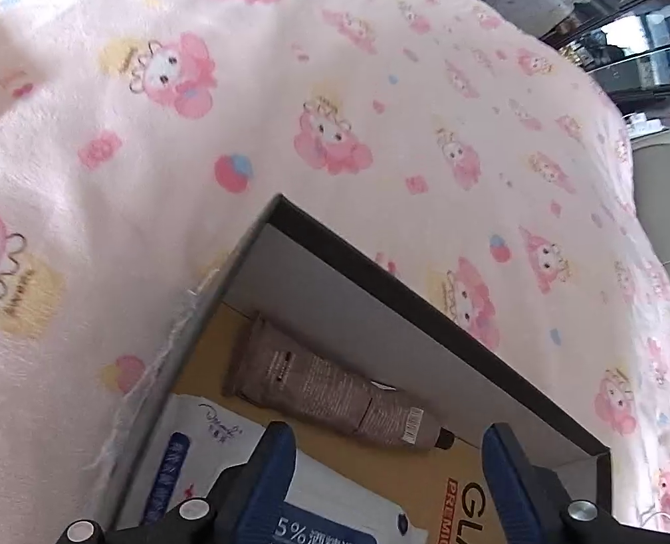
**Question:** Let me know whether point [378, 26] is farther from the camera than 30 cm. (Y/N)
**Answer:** Y

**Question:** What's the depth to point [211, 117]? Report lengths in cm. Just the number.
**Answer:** 26.7

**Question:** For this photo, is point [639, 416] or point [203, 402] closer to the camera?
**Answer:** point [203, 402]

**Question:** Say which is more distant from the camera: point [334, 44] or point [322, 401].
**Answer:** point [334, 44]

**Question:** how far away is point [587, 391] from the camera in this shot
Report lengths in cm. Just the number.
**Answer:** 36.3

